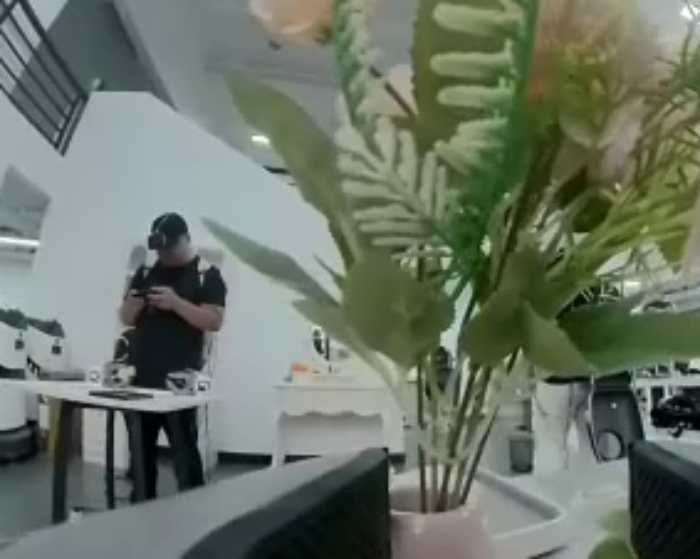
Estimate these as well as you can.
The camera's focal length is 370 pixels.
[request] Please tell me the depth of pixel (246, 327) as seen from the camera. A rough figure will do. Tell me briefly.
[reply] Close to 3.5 meters.
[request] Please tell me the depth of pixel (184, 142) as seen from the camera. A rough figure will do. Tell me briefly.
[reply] Close to 3.9 meters.
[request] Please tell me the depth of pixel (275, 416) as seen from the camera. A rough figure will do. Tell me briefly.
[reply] Close to 3.0 meters.
